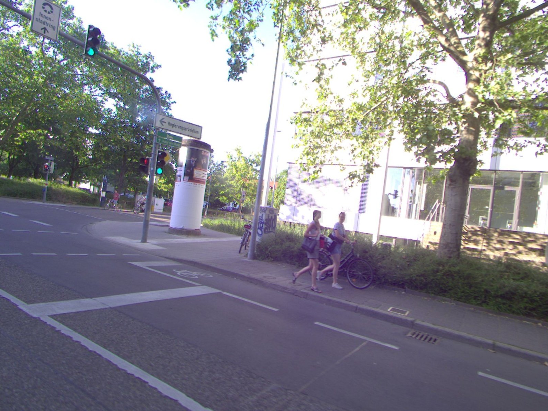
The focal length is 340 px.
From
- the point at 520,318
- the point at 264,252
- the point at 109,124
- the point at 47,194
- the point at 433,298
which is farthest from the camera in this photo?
the point at 109,124

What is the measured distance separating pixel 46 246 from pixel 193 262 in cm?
363

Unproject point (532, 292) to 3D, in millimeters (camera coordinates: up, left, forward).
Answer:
(-1686, -5234, 6473)

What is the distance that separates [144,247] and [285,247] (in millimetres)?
4644

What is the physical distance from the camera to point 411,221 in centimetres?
2004

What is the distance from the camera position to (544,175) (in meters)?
17.4

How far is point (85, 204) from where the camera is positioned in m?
30.7

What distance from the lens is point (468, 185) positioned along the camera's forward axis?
774cm

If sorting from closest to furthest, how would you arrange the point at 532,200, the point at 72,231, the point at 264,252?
the point at 264,252, the point at 72,231, the point at 532,200

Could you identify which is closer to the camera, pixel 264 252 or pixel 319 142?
pixel 264 252

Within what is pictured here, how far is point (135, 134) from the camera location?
112 feet

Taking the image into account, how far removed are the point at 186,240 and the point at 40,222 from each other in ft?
20.0

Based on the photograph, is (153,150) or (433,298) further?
(153,150)

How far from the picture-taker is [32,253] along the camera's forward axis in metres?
7.77

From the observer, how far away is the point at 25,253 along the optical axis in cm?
764

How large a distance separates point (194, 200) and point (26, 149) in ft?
136

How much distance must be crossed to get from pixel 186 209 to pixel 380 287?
32.2 feet

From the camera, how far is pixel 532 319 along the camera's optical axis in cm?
639

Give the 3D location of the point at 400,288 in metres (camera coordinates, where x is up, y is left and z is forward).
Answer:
(-1.93, -3.08, 7.99)

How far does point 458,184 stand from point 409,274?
237 centimetres

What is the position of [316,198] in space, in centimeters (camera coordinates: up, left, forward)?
(50, -306, 2410)

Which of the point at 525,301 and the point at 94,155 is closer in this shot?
the point at 525,301

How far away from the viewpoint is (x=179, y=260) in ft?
30.8
